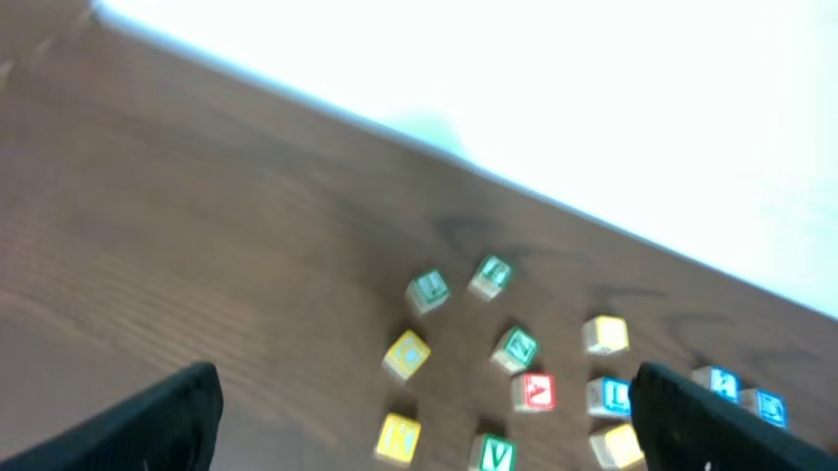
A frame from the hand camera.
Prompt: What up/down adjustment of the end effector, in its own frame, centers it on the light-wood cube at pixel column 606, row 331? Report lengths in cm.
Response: 21.2 cm down

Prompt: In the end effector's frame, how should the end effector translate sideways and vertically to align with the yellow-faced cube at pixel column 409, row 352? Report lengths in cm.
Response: 1.2 cm left, then 19.5 cm down

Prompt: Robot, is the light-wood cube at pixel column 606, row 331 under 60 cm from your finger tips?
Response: Yes

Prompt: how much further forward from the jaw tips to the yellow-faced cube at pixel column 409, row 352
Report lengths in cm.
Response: ~23.3 cm

